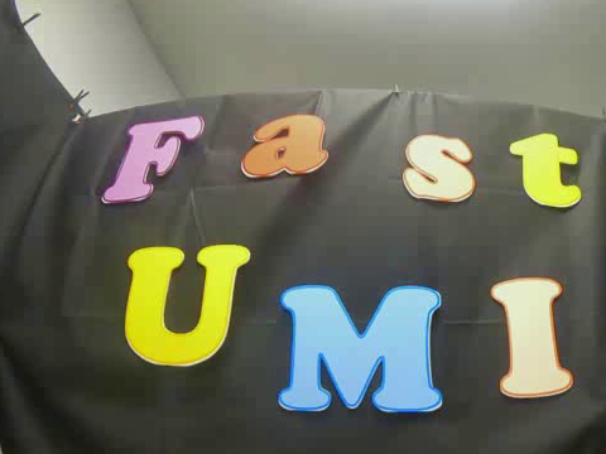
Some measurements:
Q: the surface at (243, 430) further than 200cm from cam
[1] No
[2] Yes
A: 1
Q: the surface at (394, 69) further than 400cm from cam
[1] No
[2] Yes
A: 1
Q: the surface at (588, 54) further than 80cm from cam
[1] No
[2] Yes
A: 2
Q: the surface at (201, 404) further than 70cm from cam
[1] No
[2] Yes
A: 2
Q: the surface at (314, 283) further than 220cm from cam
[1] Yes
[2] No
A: 2
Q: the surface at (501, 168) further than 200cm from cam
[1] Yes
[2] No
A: 2
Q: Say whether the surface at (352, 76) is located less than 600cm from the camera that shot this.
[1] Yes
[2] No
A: 1
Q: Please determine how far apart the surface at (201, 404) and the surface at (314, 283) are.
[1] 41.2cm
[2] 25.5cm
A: 1
